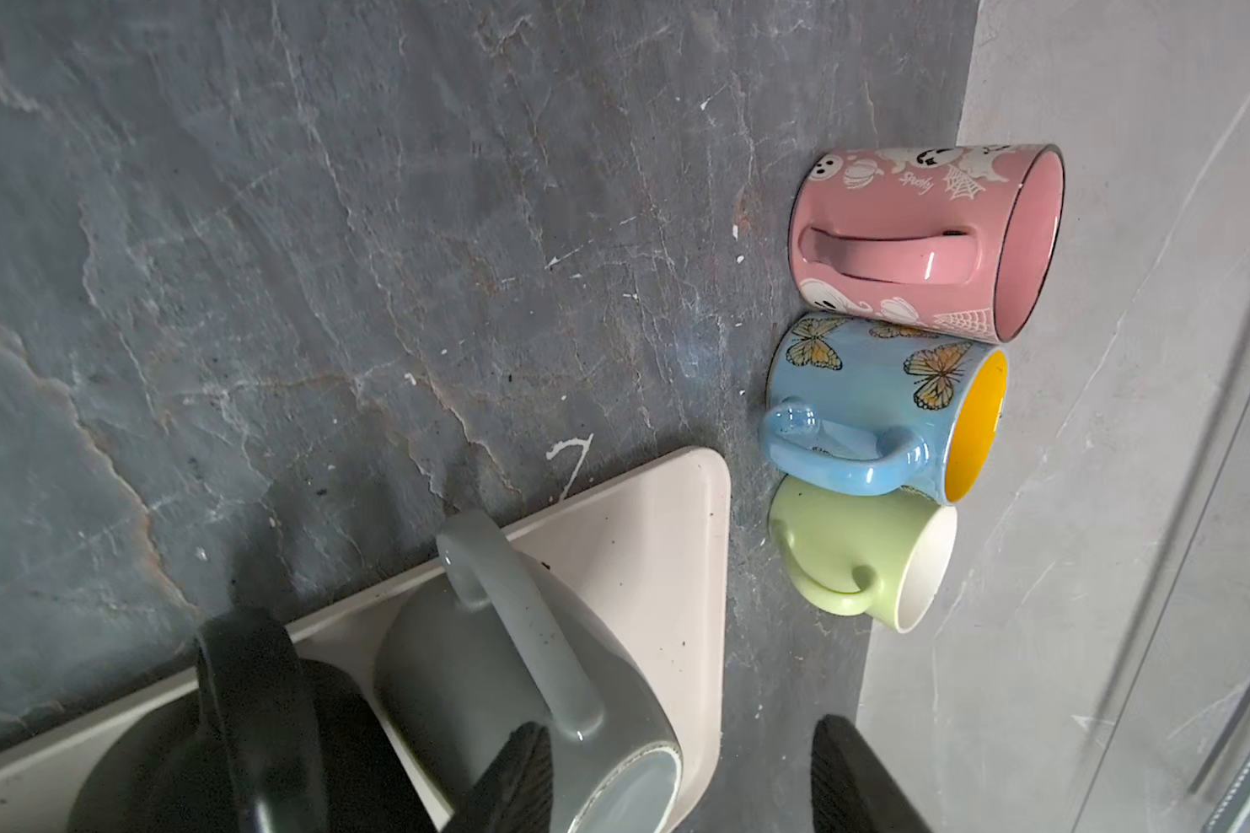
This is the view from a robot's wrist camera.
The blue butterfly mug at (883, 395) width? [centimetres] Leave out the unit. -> 13.7
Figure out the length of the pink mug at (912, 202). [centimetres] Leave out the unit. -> 13.9
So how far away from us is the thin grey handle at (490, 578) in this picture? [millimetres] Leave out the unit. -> 174
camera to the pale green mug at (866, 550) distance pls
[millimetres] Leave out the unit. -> 339
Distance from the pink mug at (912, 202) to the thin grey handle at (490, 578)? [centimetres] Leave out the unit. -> 24.4
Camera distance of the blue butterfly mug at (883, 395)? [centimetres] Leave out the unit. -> 29.6
